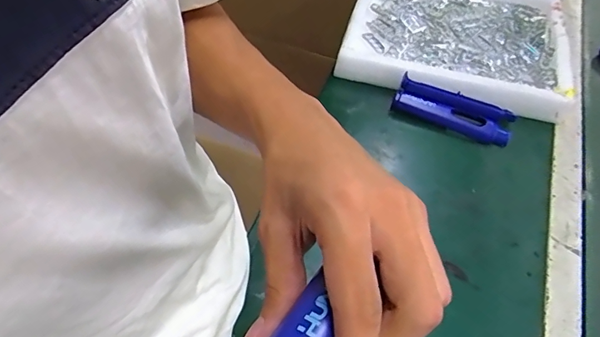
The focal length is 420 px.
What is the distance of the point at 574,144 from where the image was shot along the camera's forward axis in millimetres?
640

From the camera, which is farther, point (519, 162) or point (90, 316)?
point (519, 162)

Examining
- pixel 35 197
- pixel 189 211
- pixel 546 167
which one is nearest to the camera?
pixel 35 197

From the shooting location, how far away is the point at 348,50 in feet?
2.179

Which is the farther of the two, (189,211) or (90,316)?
(189,211)

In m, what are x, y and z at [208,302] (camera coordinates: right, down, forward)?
(-0.071, 0.103, 0.326)

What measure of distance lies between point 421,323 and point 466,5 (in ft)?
2.495

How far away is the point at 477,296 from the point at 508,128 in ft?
0.895

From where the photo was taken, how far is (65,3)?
0.502 ft

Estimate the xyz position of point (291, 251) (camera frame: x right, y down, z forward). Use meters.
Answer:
(-0.004, 0.038, 0.198)

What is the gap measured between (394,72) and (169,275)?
496mm

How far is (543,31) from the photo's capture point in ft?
2.364

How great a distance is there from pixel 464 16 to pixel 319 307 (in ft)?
2.404

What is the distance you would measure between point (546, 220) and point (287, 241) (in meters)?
0.485

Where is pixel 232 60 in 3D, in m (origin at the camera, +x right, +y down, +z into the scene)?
(-0.047, -0.076, 0.294)

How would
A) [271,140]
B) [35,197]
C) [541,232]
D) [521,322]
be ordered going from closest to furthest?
[35,197] < [271,140] < [521,322] < [541,232]

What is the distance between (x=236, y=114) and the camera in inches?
10.60

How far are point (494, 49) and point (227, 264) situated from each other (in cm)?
58.8

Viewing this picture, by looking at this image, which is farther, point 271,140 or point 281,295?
point 271,140

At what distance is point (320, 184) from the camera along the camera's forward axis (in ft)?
0.590

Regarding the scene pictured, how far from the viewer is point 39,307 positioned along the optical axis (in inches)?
8.22

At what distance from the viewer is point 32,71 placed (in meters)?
0.154

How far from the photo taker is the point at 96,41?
0.167 metres
